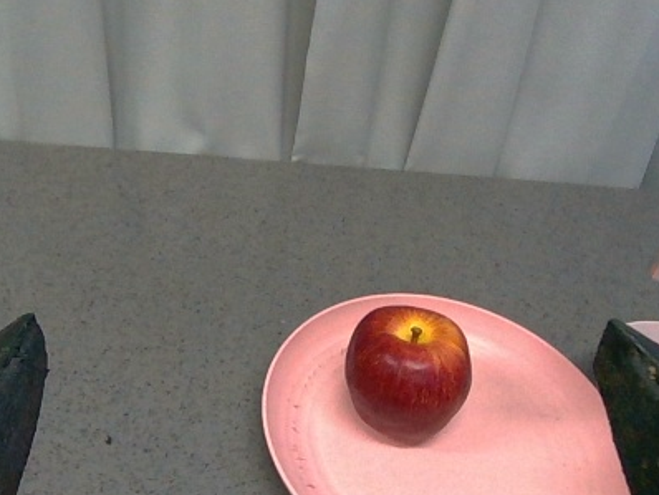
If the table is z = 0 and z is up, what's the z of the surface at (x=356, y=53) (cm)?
It's 13.6 cm up.
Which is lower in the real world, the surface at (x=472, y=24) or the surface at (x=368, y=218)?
The surface at (x=368, y=218) is lower.
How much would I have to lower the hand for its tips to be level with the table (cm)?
The drop is 28.2 cm.
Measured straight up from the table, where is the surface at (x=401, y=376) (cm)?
It's 6.7 cm up.
